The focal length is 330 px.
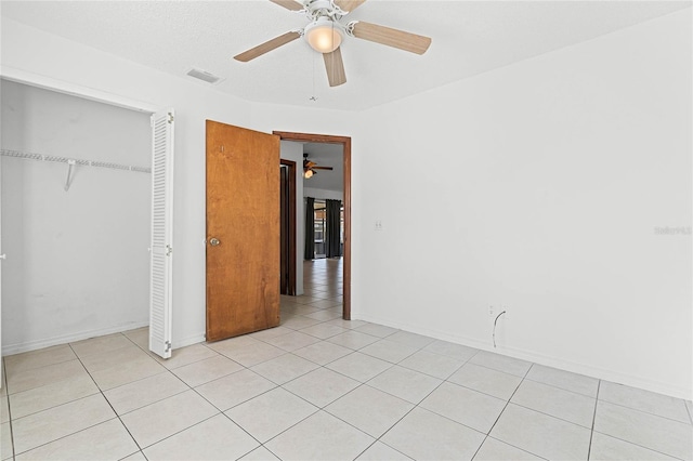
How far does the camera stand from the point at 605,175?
242cm

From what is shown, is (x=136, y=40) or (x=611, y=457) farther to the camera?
(x=136, y=40)

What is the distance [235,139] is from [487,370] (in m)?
3.09

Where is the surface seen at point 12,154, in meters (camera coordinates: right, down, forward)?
(-2.92, -0.67, 2.85)

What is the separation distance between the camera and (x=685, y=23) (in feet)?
7.09

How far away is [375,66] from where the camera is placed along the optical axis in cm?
287

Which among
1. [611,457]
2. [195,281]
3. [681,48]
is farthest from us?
[195,281]

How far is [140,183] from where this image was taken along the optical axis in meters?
3.71

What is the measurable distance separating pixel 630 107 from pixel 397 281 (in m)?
2.45

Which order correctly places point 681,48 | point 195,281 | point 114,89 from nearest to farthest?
1. point 681,48
2. point 114,89
3. point 195,281

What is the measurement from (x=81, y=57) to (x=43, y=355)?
2.49 meters

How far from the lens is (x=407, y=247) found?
3.55 m

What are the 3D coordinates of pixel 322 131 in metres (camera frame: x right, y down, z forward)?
(-0.29, -1.18, 3.89)

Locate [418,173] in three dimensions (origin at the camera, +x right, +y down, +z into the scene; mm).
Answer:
(766, -604, 3461)

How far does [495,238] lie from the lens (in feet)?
9.62

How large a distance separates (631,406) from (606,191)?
1451 mm

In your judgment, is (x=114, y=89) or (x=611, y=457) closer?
(x=611, y=457)

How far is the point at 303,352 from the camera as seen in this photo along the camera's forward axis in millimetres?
2904

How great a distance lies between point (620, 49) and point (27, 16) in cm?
414

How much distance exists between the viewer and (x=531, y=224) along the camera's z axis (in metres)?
2.75

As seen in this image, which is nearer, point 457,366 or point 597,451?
point 597,451

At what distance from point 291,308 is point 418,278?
6.32 feet

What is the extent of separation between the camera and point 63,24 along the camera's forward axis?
7.44ft
